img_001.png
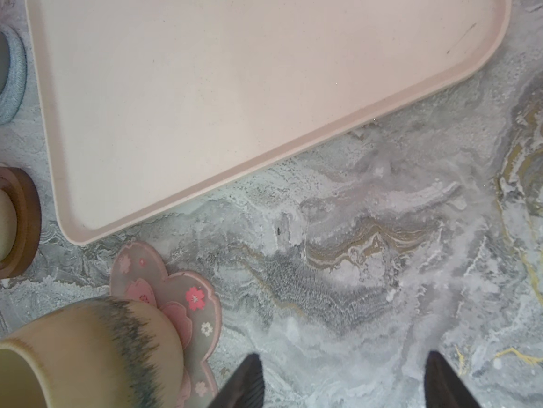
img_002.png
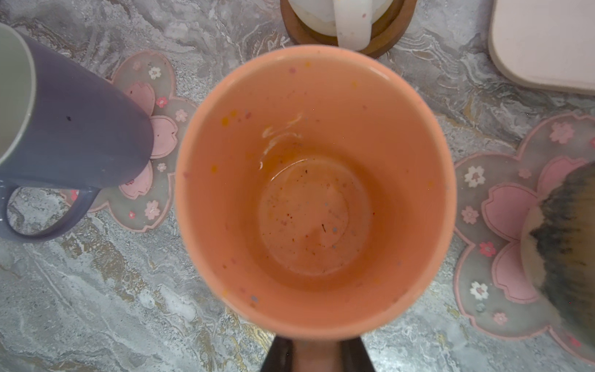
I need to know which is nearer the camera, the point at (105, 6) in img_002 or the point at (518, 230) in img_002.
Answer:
the point at (518, 230) in img_002
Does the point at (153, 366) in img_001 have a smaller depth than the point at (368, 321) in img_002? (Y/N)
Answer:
N
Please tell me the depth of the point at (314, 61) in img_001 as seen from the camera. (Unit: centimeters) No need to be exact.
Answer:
approx. 20 cm
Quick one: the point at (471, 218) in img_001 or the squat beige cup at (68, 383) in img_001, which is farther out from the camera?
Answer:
the squat beige cup at (68, 383) in img_001
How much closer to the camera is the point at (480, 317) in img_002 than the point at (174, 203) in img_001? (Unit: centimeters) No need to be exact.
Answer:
10 cm
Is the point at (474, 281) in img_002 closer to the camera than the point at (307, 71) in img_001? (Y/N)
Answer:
Y
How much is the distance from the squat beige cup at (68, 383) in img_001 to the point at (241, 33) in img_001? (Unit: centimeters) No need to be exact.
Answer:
approx. 22 cm
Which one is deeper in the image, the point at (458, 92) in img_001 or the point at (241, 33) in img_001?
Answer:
the point at (241, 33) in img_001
